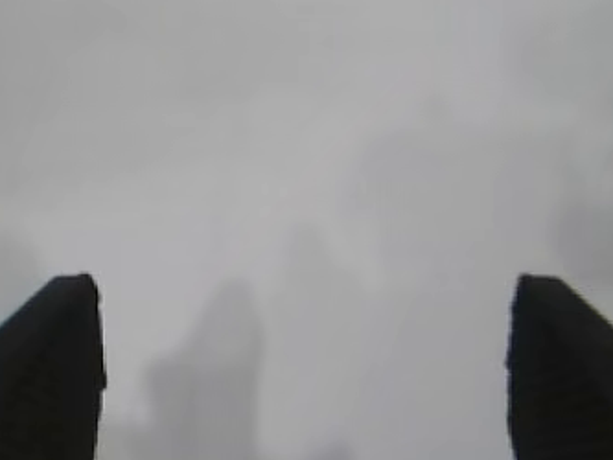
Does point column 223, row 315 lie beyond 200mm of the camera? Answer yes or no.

yes

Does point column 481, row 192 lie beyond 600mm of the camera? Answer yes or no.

no

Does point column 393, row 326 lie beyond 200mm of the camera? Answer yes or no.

yes

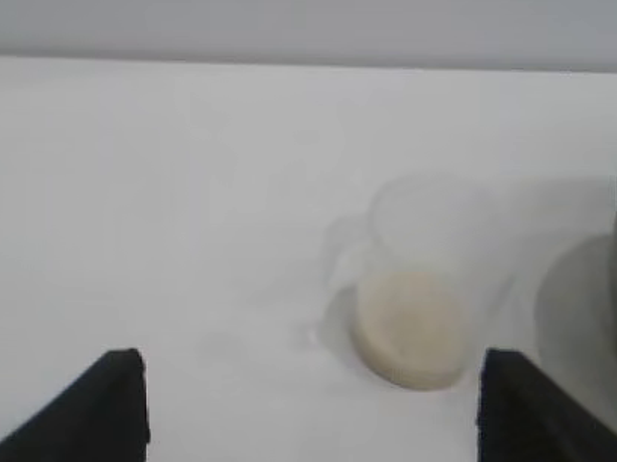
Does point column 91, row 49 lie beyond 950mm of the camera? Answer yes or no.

no

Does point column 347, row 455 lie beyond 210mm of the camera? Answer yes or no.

yes

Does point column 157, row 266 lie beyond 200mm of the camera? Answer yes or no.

yes

